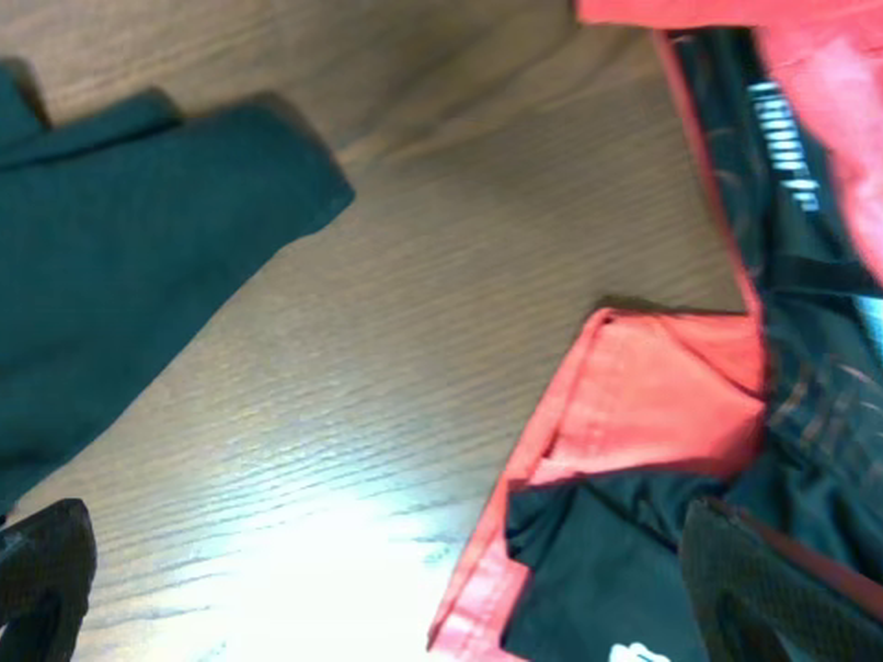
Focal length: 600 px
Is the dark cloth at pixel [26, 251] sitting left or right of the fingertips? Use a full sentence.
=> With the gripper as reference, the dark cloth at pixel [26, 251] sits to the left.
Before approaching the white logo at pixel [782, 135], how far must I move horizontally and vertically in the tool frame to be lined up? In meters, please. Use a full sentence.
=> To center the white logo at pixel [782, 135] on the tool axis, the gripper moves 0.165 m to the right and 0.042 m up.
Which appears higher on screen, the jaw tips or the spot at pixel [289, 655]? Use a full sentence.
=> The jaw tips are higher in the image.
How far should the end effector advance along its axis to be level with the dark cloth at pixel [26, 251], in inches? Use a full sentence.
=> The forward distance from the fingertips along the approach axis to the dark cloth at pixel [26, 251] is 8.0 in.
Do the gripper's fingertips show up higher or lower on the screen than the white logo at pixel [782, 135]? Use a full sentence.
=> The gripper's fingertips are lower in the shot.
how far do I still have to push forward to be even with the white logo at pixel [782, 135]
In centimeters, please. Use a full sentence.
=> In the gripper's forward direction, the gap from the tips to the white logo at pixel [782, 135] measures 18.7 cm.
